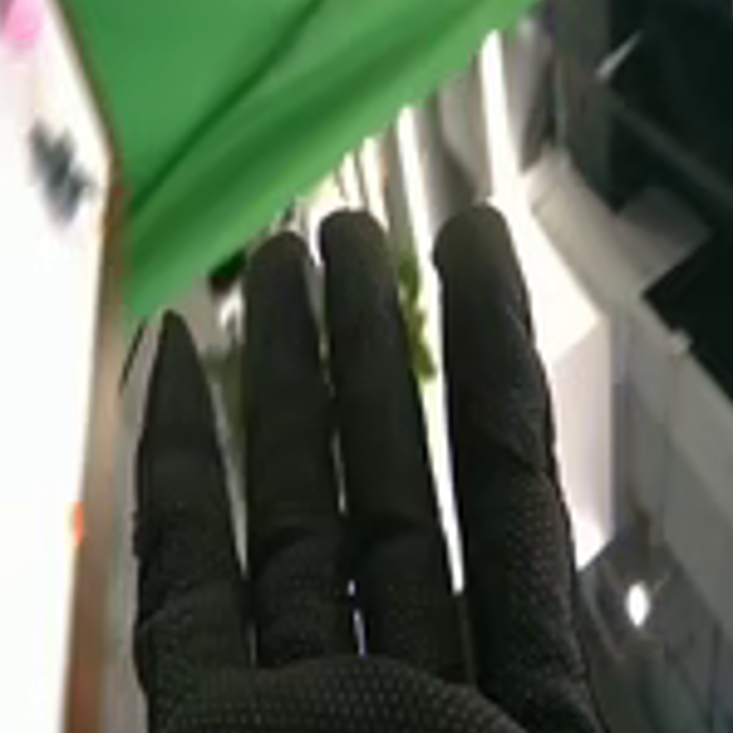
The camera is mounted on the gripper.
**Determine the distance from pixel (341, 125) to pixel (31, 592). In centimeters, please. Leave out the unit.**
139.4

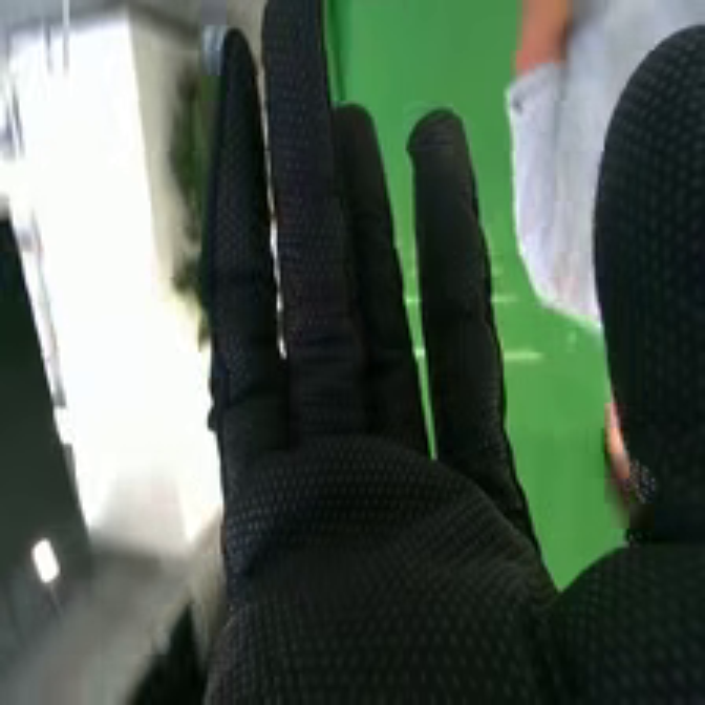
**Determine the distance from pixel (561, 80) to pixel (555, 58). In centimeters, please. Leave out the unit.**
2.2

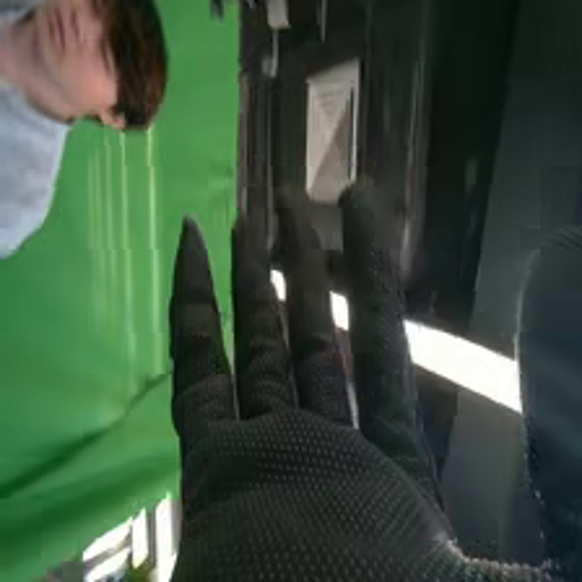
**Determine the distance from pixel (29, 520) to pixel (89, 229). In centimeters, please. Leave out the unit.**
61.4

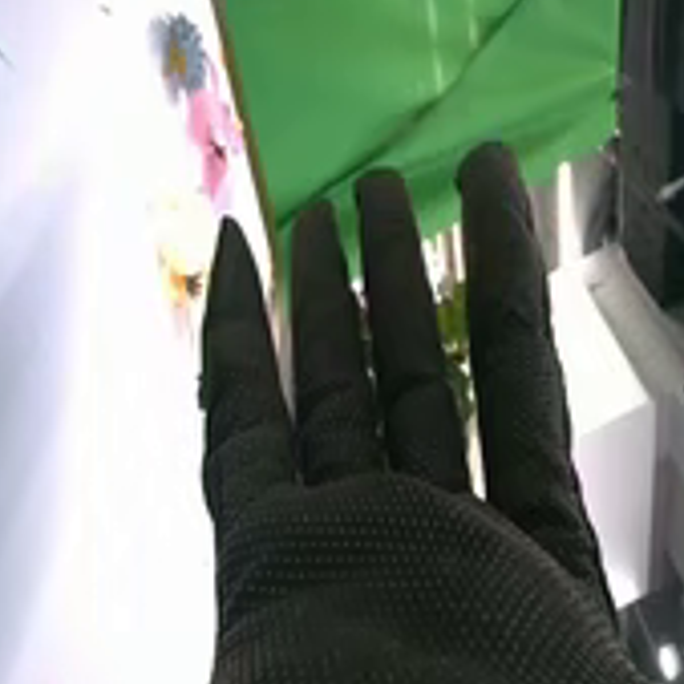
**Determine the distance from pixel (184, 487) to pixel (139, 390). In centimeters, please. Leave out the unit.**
4.5

